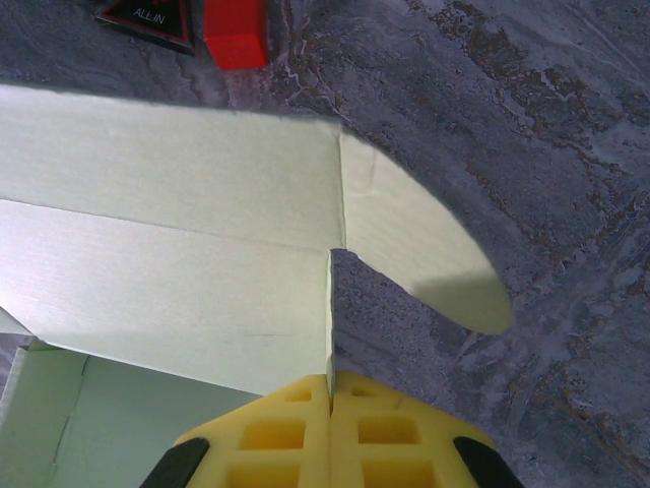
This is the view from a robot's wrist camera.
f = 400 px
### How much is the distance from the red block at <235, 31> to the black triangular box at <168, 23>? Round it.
2 in

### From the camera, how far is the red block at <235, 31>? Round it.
8 in

